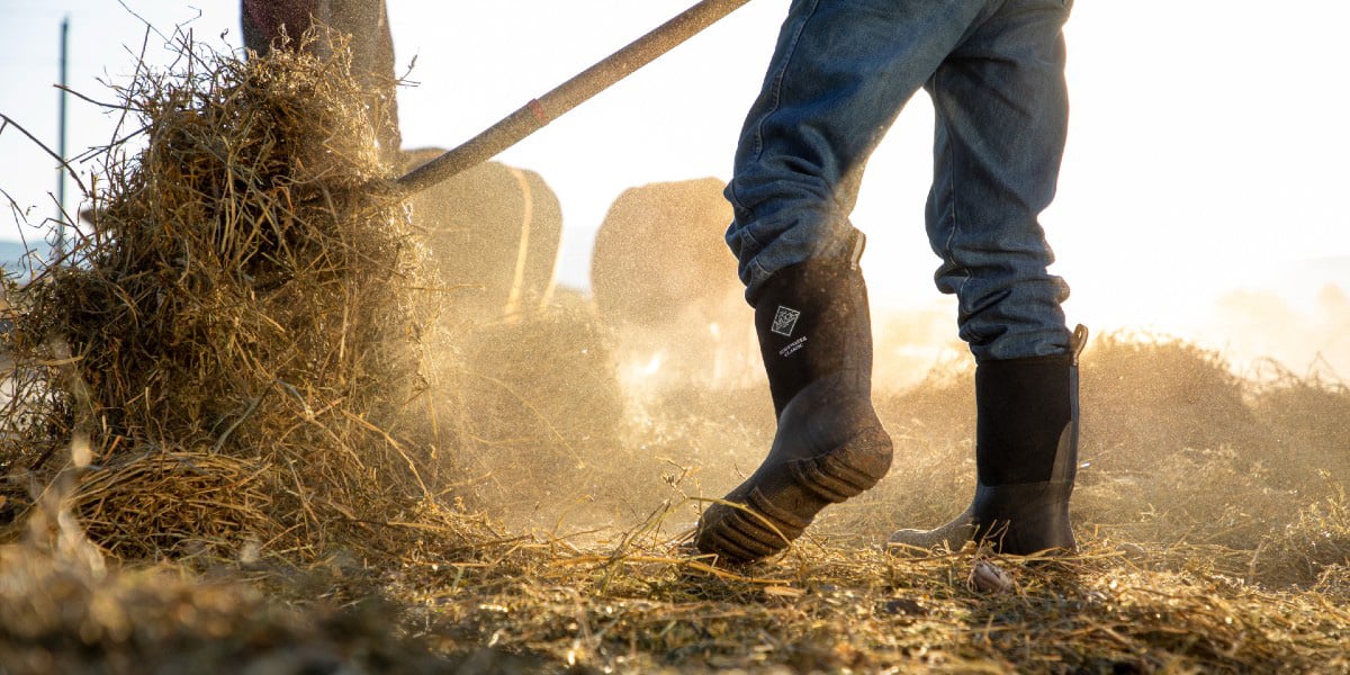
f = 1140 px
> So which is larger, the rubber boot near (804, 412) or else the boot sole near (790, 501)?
the rubber boot
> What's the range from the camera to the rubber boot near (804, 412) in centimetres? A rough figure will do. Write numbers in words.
one hundred fifty-two centimetres
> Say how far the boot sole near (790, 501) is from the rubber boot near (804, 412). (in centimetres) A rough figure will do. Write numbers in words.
twelve centimetres
